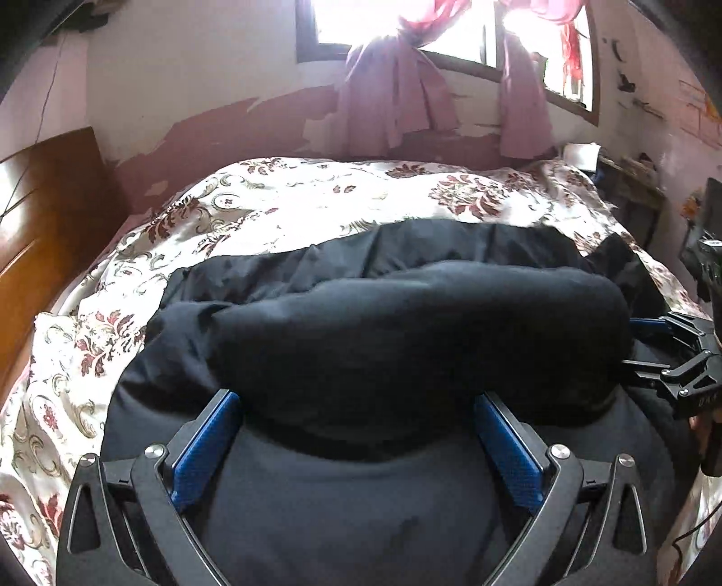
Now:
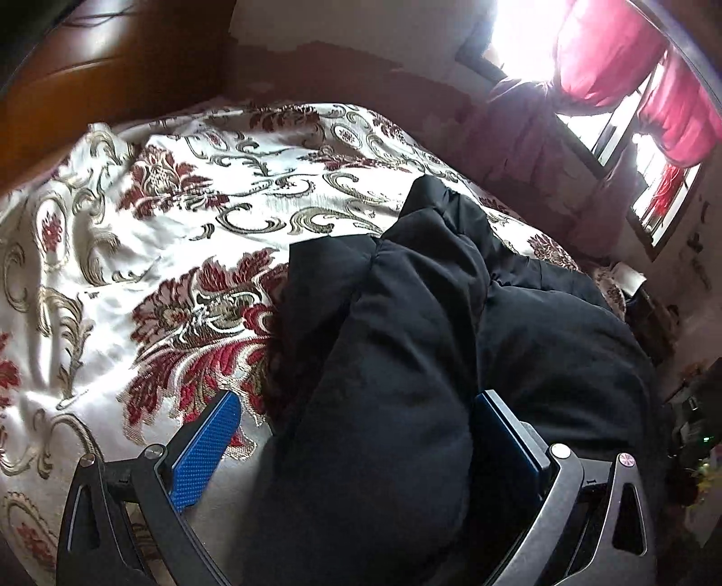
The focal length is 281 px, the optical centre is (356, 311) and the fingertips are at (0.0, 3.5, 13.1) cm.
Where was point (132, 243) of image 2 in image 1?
[101, 396]
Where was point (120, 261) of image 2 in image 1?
[99, 413]
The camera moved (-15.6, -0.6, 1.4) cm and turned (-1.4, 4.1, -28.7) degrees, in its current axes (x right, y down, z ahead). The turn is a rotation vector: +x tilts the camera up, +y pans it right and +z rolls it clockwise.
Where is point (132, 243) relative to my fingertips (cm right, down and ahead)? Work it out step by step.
In image 1: (101, 396)
Lens distortion: too large to triangulate
Depth ≈ 21.5 cm
Right of the camera ≈ -23.2 cm
Down from the camera ≈ -7.1 cm
Offset = (right, down, depth) - fingertips = (-23.2, -7.1, 21.5) - (0.0, 3.5, 13.1) = (-23.2, -10.6, 8.4) cm
Between the fingers? no
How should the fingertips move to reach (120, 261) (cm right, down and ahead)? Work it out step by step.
In image 1: (99, 413)
Lens distortion: too large to triangulate
Depth ≈ 20.0 cm
Right of the camera ≈ -23.3 cm
Down from the camera ≈ -5.0 cm
Offset = (right, down, depth) - fingertips = (-23.3, -5.0, 20.0) - (0.0, 3.5, 13.1) = (-23.3, -8.5, 6.9) cm
Between the fingers? no
